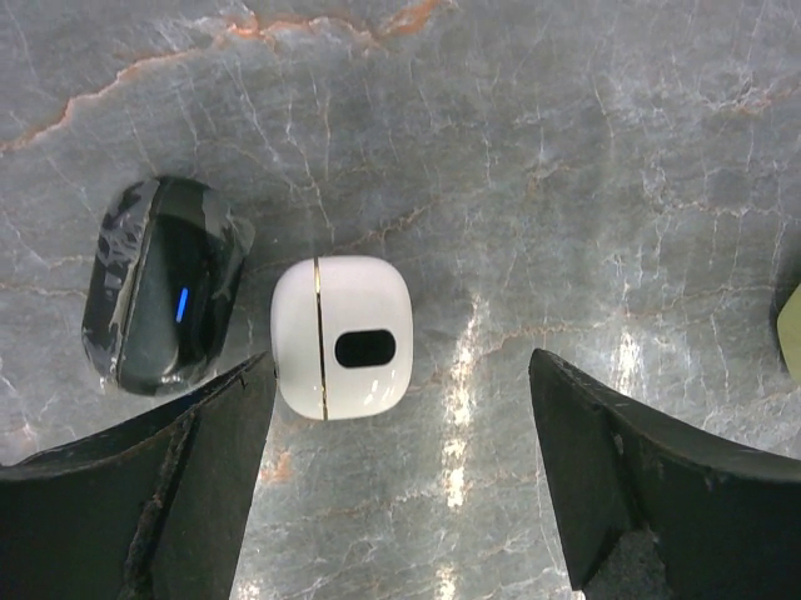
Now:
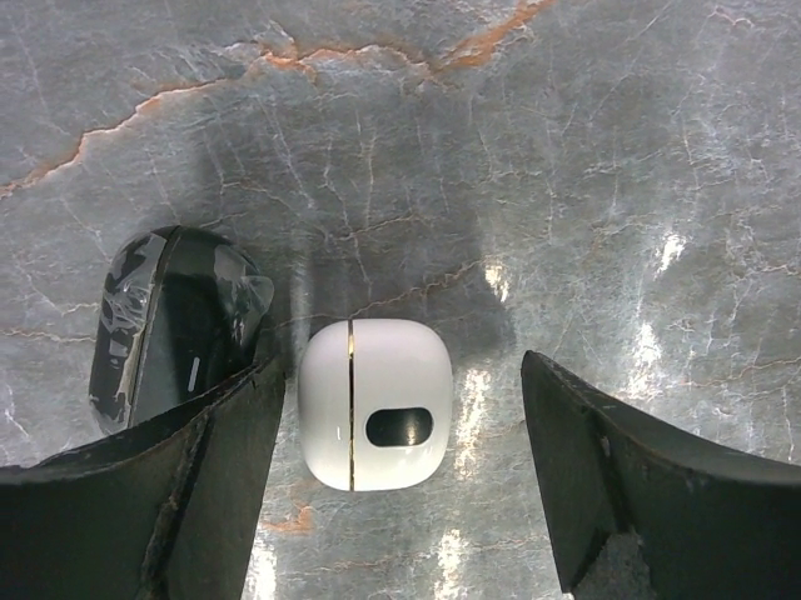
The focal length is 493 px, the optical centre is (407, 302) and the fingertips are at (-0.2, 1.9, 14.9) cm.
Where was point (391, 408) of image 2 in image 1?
[356, 330]
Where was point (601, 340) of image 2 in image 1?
[544, 276]
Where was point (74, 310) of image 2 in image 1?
[60, 264]
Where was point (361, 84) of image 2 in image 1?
[314, 50]
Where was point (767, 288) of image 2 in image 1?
[684, 223]
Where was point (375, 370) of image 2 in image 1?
[340, 299]
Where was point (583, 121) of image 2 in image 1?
[508, 79]
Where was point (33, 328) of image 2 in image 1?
[21, 282]
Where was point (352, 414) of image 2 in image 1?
[322, 347]
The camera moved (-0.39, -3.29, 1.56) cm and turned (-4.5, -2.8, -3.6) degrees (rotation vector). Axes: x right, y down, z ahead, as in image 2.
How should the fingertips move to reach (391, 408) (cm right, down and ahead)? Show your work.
Match in image 1: (356, 330)
Lens distortion: small
Without the rotation = (356, 330) rotated by (4.5, 2.8, 3.6) degrees = (380, 289)
Shift in y = 289 - 408 = -119 px
Pixels from centre = 289 - 302 = -13 px
Depth = (focal length · move down - pixels from centre · move ahead) / shift = (493 · (-3.29) - (-13) · 1.56) / (-119) = (-1621.97 - (-20.28)) / (-119) = -1601.69 / (-119) = 13.5 cm
Right of the camera = (x - centre x) · depth / focal length = (391 - 407) · 13.5 / 493 = -0.4 cm
Down from the camera = (y - centre y) · depth / focal length = (408 - 302) · 13.5 / 493 = 2.9 cm
Offset = (right, down, depth) - fingertips = (-0.4, 2.9, 13.5) - (-0.2, 1.9, 14.9) = (-0.2, 1.0, -1.4) cm
Would the fingertips close on that exact spot? yes
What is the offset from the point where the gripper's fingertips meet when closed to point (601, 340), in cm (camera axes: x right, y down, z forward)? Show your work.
Match in image 1: (544, 276)
Lens distortion: small
Without the rotation = (544, 276) rotated by (4.5, 2.8, 3.6) degrees = (574, 246)
Shift in y = 246 - 340 = -94 px
Pixels from centre = 246 - 302 = -56 px
Depth = (focal length · move down - pixels from centre · move ahead) / shift = (493 · (-3.29) - (-56) · 1.56) / (-94) = (-1621.97 - (-87.36)) / (-94) = -1534.61 / (-94) = 16.3 cm
Right of the camera = (x - centre x) · depth / focal length = (601 - 407) · 16.3 / 493 = 6.4 cm
Down from the camera = (y - centre y) · depth / focal length = (340 - 302) · 16.3 / 493 = 1.3 cm
Offset = (right, down, depth) - fingertips = (6.4, 1.3, 16.3) - (-0.2, 1.9, 14.9) = (6.6, -0.6, 1.4) cm
Would the fingertips close on that exact spot? no
